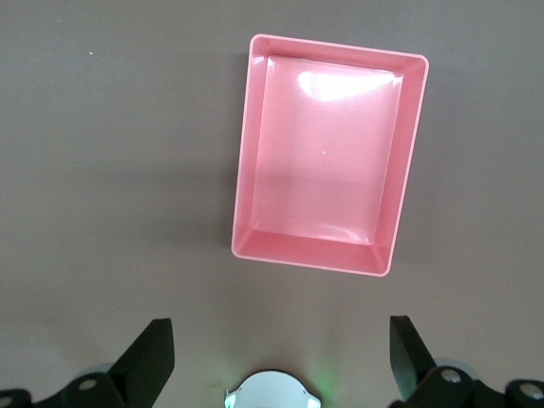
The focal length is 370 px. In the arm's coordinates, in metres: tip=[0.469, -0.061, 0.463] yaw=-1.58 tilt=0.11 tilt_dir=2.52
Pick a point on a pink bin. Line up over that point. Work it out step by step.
Pink bin: pixel (244, 149)
Spot straight below the gripper: (314, 167)
Error right in the image ≈ -0.098 m
Error up in the image ≈ 0.040 m
Image right, in the arm's axes = (cos(yaw), sin(yaw)) = (cos(-1.58), sin(-1.58)) = (-0.009, -1.000)
Image up, in the arm's axes = (-sin(yaw), cos(yaw)) = (1.000, -0.009)
Move = error right × image right + error up × image up = -0.098 × (-0.009, -1.000) + 0.040 × (1.000, -0.009) = (0.041, 0.098) m
New position = tip + move = (0.469, -0.061) + (0.041, 0.098) = (0.510, 0.037) m
Distance to move = √(0.041² + 0.098²) = 0.106 m
Already lined up (within 0.02 m)? 0.106 ≥ 0.02, so no
